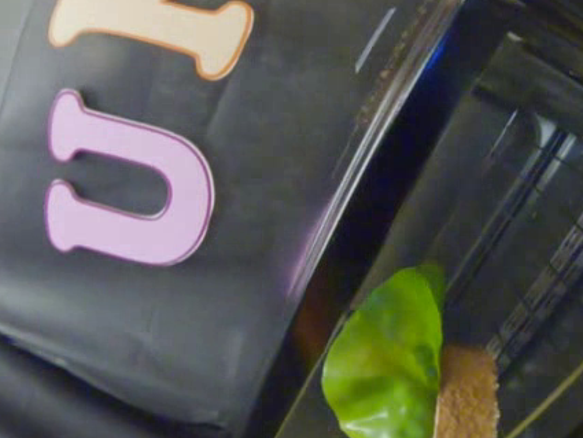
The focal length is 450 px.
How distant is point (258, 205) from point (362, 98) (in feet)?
0.771

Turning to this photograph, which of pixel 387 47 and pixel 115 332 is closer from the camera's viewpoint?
pixel 387 47

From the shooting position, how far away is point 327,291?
0.123 m

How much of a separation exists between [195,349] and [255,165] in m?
0.420

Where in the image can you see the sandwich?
(436, 434)

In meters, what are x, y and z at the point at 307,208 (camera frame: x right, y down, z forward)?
(0.024, -0.019, 0.682)

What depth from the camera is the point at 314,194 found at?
26.36 inches

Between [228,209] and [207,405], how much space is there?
0.491m

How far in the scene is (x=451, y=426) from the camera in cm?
9.1

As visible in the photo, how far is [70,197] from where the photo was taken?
0.698m

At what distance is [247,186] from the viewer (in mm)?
668

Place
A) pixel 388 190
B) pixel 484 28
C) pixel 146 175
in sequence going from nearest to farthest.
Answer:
1. pixel 484 28
2. pixel 388 190
3. pixel 146 175

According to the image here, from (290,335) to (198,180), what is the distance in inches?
22.25

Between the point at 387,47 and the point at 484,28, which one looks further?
the point at 387,47

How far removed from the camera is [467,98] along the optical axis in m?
0.096

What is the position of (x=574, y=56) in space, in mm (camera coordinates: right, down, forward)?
(66, -50, 90)

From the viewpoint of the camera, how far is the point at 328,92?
0.591 metres

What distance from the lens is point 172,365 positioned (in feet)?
2.731
